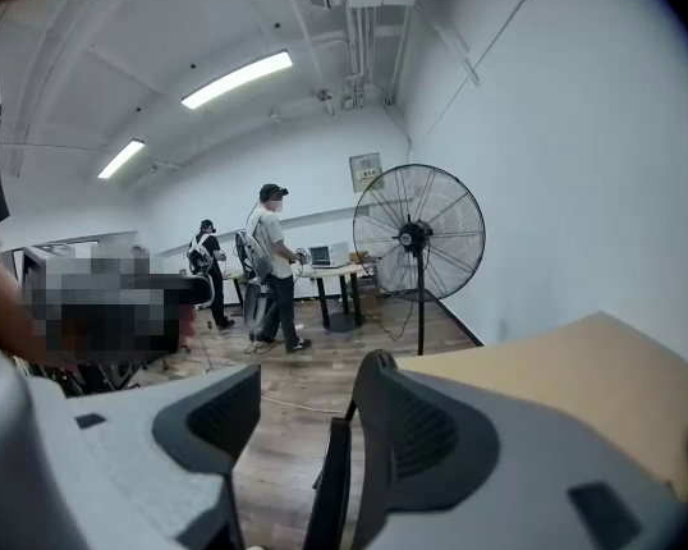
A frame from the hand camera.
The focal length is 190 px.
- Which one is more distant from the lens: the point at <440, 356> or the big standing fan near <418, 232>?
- The big standing fan near <418, 232>.
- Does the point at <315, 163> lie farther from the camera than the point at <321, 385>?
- Yep.
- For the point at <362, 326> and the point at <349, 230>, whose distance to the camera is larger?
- The point at <349, 230>.
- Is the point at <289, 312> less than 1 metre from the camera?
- Nope.
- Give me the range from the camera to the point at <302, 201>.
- Approximately 2.97 metres.
